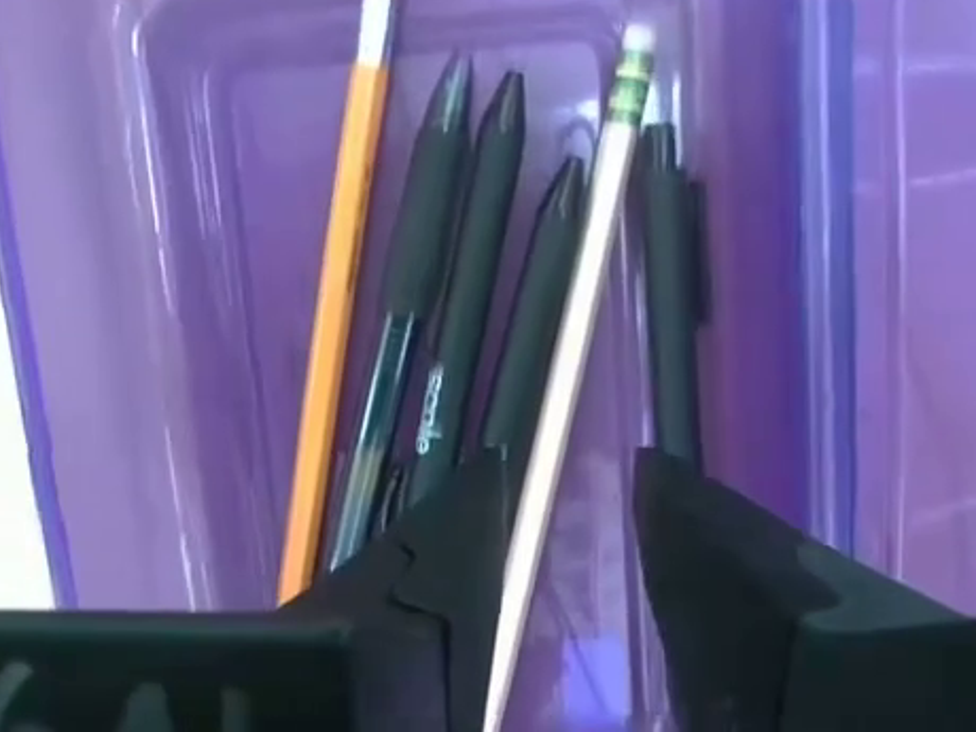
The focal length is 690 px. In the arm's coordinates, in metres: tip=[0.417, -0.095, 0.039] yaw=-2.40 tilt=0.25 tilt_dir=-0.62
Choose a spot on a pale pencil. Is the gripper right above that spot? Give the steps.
Pale pencil: at (569, 372)
Where the gripper would land: (561, 422)
Offset right in the picture: about 0.001 m
Offset up in the picture: about 0.011 m
Picture right, in the arm's axes = (cos(yaw), sin(yaw)) = (cos(-2.40), sin(-2.40)) = (-0.737, -0.675)
Picture up, in the arm's axes = (-sin(yaw), cos(yaw)) = (0.675, -0.737)
Move = offset right * picture right + offset up * picture up = 0.001 * (-0.737, -0.675) + 0.011 * (0.675, -0.737) = (0.007, -0.009) m
Target = tip + move = (0.417, -0.095) + (0.007, -0.009) = (0.424, -0.104) m
Length of the move = sqrt(0.007^2 + (-0.009)^2) = 0.011 m
Lined up (within 0.02 m)? 0.011 < 0.02, so yes
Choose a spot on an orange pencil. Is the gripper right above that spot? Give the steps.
Orange pencil: at (336, 287)
Where the gripper would land: (561, 422)
Offset right in the picture: about -0.049 m
Offset up in the picture: about 0.028 m
Picture right, in the arm's axes = (cos(yaw), sin(yaw)) = (cos(-2.40), sin(-2.40)) = (-0.737, -0.675)
Picture up, in the arm's axes = (-sin(yaw), cos(yaw)) = (0.675, -0.737)
Move = offset right * picture right + offset up * picture up = -0.049 * (-0.737, -0.675) + 0.028 * (0.675, -0.737) = (0.055, 0.012) m
Target = tip + move = (0.417, -0.095) + (0.055, 0.012) = (0.472, -0.083) m
Length of the move = sqrt(0.055^2 + 0.012^2) = 0.056 m
Lined up (within 0.02 m)? 0.056 >= 0.02, so no
